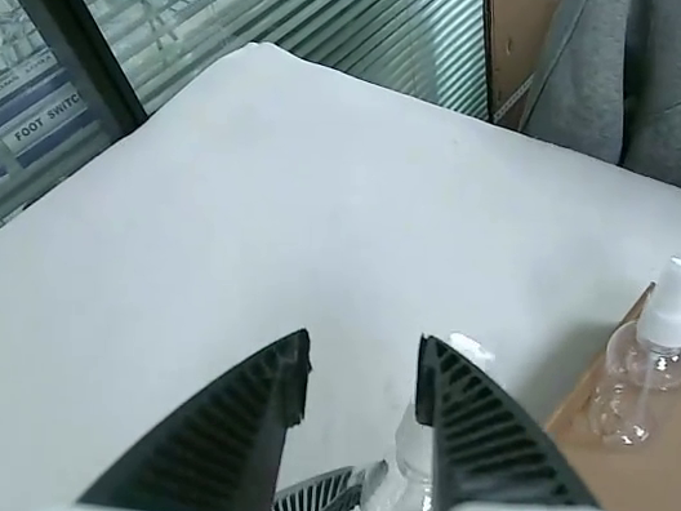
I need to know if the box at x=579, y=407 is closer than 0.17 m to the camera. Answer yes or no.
no
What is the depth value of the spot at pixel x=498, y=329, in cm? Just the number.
40
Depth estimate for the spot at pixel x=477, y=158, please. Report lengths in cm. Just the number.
49
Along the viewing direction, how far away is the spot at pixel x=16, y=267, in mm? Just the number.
522
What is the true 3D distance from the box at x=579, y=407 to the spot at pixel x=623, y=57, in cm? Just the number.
25
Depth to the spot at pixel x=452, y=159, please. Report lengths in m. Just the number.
0.49
